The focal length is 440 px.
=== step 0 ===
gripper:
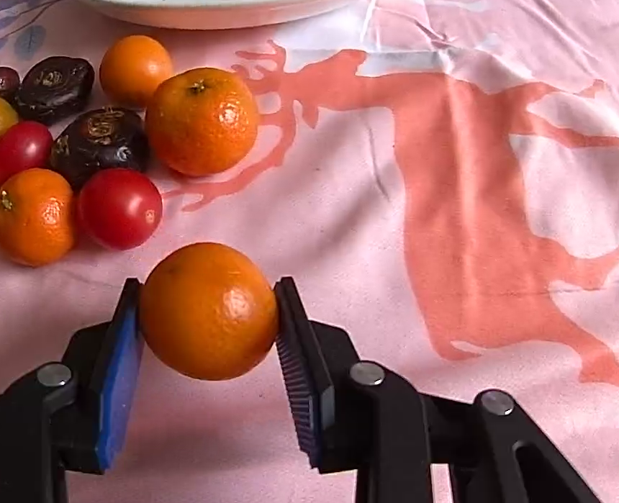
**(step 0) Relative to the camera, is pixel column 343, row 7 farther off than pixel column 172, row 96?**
Yes

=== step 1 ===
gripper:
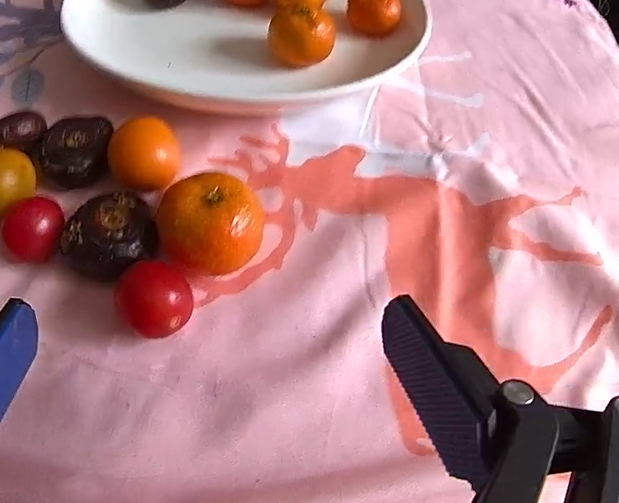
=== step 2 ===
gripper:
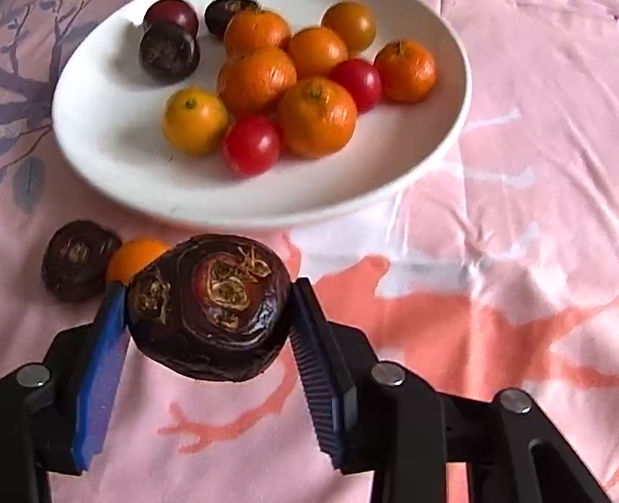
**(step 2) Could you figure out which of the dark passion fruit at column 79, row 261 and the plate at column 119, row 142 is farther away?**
The plate

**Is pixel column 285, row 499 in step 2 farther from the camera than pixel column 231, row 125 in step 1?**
No

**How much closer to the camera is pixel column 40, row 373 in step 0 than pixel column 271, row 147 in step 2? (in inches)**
5.5 inches

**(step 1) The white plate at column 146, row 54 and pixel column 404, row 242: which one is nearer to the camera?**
Pixel column 404, row 242

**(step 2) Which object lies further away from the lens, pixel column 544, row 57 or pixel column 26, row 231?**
Pixel column 544, row 57

